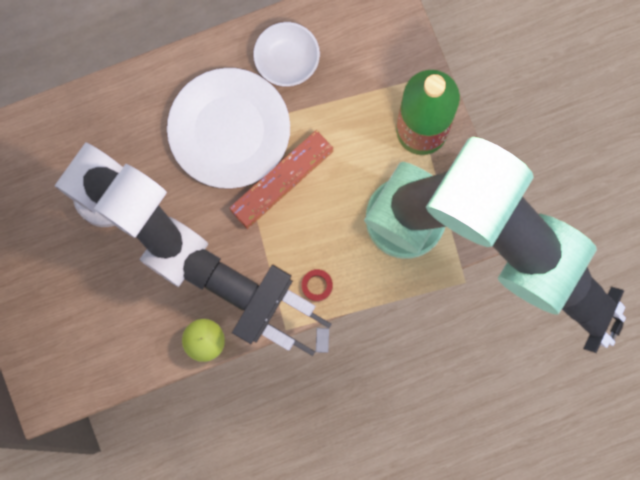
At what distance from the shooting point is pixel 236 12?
314.7 centimetres

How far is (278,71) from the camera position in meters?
2.65

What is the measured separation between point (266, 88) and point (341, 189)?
0.21 metres

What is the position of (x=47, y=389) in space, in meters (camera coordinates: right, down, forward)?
(-0.449, 0.246, 2.572)

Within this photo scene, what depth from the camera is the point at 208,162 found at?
2.62m

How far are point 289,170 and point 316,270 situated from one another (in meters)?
0.17

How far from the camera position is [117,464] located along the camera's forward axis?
11.137ft

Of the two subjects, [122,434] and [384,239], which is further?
[122,434]

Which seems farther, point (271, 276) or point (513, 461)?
point (513, 461)

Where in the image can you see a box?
(281, 179)

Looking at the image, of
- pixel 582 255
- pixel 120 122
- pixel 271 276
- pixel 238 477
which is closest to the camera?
pixel 582 255

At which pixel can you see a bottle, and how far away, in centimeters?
(427, 111), 237.4 centimeters

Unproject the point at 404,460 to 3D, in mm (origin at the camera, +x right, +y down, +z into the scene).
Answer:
(184, 479, 3394)

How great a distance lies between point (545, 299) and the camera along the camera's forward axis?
7.292 ft

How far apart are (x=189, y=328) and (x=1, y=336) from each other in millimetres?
320

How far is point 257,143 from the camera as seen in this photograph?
262.8cm

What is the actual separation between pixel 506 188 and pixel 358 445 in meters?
1.44

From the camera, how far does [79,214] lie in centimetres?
261.5

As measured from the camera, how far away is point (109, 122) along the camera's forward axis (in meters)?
2.64
